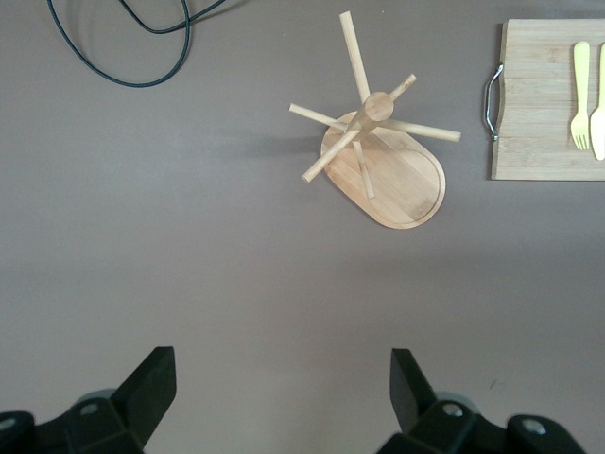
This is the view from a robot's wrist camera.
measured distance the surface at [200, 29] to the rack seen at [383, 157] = 35.0 centimetres
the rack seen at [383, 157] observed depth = 58.3 centimetres
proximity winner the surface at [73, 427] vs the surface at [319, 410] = the surface at [73, 427]
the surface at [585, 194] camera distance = 59.5 centimetres
